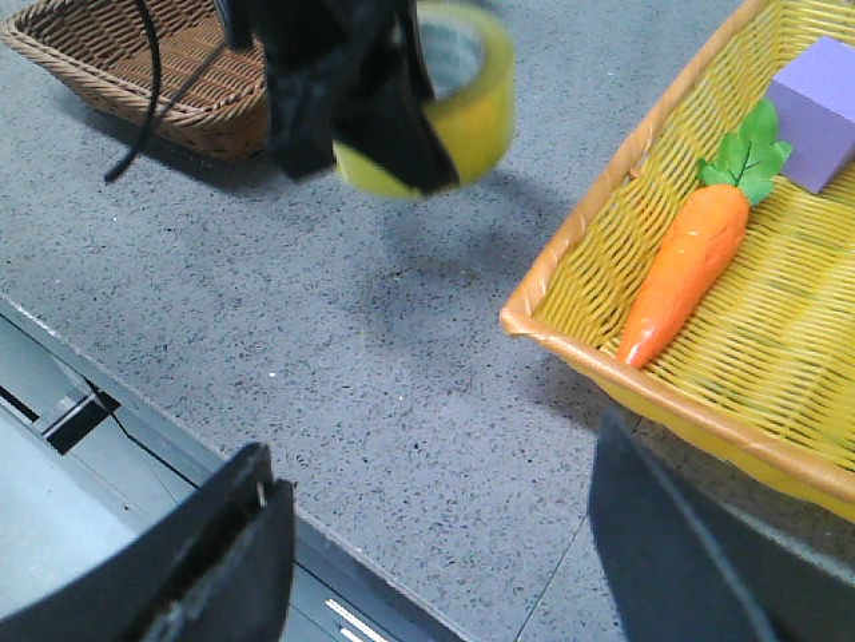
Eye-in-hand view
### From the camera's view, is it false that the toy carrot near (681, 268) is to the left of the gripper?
yes

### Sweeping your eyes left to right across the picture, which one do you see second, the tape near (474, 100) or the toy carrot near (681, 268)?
the toy carrot

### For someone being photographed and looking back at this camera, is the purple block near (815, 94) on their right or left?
left

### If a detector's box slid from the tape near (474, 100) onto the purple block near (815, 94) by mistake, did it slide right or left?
right

